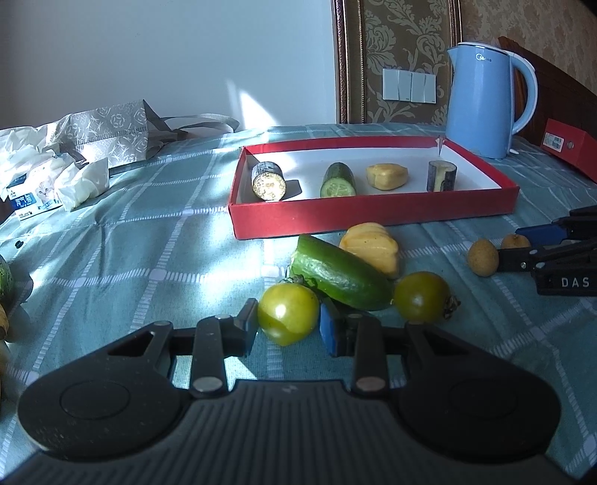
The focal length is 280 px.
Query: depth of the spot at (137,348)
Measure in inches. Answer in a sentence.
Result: Measured from the camera, the spot at (137,348) is 3.1in away.
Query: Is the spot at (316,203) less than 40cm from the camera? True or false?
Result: True
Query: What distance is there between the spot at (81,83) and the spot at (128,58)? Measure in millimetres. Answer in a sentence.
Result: The estimated distance from the spot at (128,58) to the spot at (81,83) is 182mm.
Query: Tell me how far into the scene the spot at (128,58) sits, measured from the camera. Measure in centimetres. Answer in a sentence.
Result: The estimated depth of the spot at (128,58) from the camera is 57.5cm.
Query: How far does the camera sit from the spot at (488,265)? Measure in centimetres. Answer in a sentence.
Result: The estimated depth of the spot at (488,265) from the camera is 16.8cm.
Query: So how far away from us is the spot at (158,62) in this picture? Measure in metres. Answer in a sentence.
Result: The spot at (158,62) sits 0.602m from the camera.
